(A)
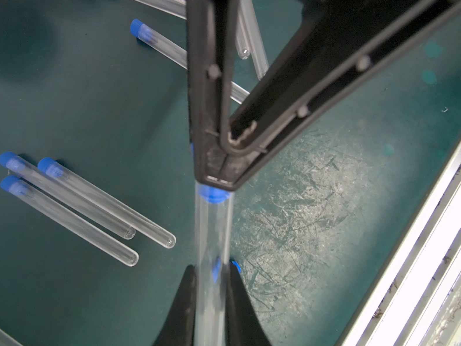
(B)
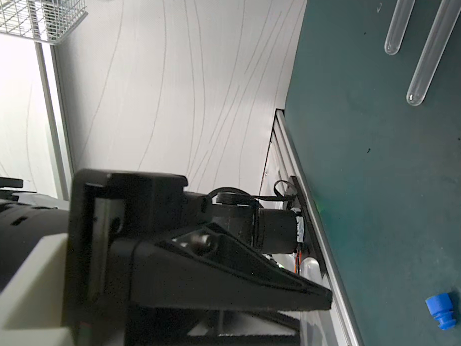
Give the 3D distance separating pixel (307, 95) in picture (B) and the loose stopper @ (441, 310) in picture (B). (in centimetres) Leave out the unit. 40.3
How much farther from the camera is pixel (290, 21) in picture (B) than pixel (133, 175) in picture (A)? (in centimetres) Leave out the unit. 42.7
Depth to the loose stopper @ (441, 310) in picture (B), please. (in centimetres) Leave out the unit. 18.2
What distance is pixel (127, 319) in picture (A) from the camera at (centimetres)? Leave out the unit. 19.0
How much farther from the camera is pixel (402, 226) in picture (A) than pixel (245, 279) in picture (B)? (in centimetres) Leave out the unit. 8.3
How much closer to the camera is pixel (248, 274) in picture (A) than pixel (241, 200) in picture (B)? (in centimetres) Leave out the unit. 27.0
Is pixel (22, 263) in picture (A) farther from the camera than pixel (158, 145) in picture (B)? no
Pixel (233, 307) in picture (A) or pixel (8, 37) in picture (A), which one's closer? pixel (233, 307) in picture (A)
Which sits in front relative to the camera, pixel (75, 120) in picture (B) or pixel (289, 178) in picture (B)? pixel (289, 178) in picture (B)
